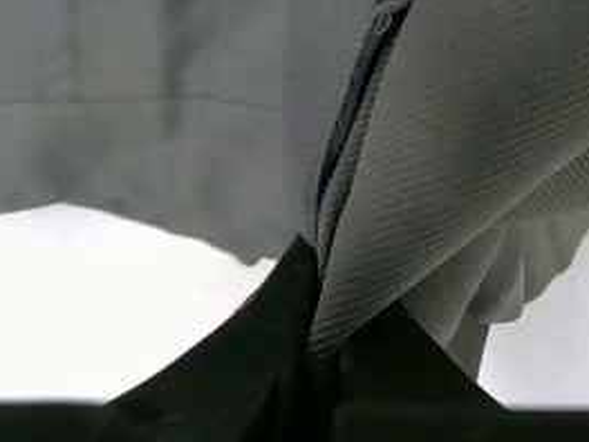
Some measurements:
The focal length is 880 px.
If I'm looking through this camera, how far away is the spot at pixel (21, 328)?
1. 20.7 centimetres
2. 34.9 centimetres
2. 34.9 centimetres
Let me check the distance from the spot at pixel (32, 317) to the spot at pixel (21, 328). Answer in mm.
7 millimetres
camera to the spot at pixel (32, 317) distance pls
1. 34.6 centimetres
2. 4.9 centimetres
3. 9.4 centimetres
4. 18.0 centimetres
1. 34.6 centimetres
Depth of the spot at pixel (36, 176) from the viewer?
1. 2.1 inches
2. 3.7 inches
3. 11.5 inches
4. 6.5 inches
3. 11.5 inches
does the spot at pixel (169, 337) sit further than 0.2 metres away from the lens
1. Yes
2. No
1. Yes
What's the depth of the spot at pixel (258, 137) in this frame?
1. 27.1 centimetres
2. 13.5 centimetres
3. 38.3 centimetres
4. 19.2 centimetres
1. 27.1 centimetres
